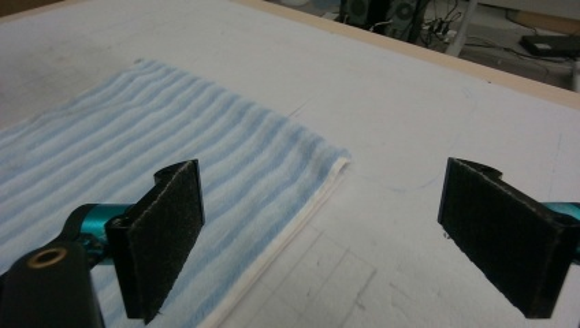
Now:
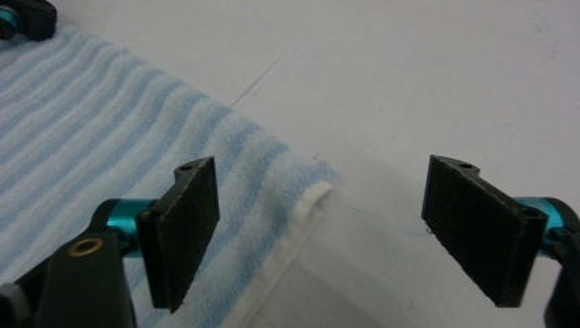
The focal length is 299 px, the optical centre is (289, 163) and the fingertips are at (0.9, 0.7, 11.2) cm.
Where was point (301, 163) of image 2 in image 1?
[332, 146]
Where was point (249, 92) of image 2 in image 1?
[293, 114]
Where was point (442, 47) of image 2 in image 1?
[411, 99]
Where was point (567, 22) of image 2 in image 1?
[482, 94]
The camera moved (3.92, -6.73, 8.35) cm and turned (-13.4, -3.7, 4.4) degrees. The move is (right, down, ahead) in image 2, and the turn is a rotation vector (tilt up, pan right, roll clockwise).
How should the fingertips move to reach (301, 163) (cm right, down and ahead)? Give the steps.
Match in image 1: (332, 146)
Lens distortion: small
Without the rotation = (332, 146) rotated by (13.4, 3.7, -4.4) degrees = (350, 69)
Parallax in y = 69 − 163 = -94 px
Pixels from centre = 69 − 163 = -94 px
Depth = (focal length × move down − pixels from centre × move ahead) ÷ parallax = (299 × (-6.73) − (-94) × 8.35) ÷ (-94) = (-2012.27 − (-784.9)) ÷ (-94) = -1227.37 ÷ (-94) = 13.1 cm
Right of the camera = (x − centre x) × depth ÷ focal length = (301 − 289) × 13.1 ÷ 299 = 0.5 cm
Down from the camera = (y − centre y) × depth ÷ focal length = (163 − 163) × 13.1 ÷ 299 = 0.0 cm
Offset = (right, down, depth) − fingertips = (0.5, 0.0, 13.1) − (0.9, 0.7, 11.2) = (-0.4, -0.7, 1.9) cm
Is that point where the fingertips would close? no
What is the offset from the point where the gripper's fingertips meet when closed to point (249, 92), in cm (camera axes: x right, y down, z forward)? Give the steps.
Match in image 1: (293, 114)
Lens distortion: small
Without the rotation = (293, 114) rotated by (13.4, 3.7, -4.4) degrees = (307, 37)
Parallax in x = 307 − 249 = 58 px
Pixels from centre = 307 − 289 = 18 px
Depth = (focal length × move right − pixels from centre × move ahead) ÷ parallax = (299 × 3.92 − 18 × 8.35) ÷ 58 = (1172.08 − 150.3) ÷ 58 = 1021.78 ÷ 58 = 17.6 cm
Right of the camera = (x − centre x) × depth ÷ focal length = (249 − 289) × 17.6 ÷ 299 = -2.4 cm
Down from the camera = (y − centre y) × depth ÷ focal length = (92 − 163) × 17.6 ÷ 299 = -4.2 cm
Offset = (right, down, depth) − fingertips = (-2.4, -4.2, 17.6) − (0.9, 0.7, 11.2) = (-3.3, -4.9, 6.4) cm
Is that point where the fingertips would close? no
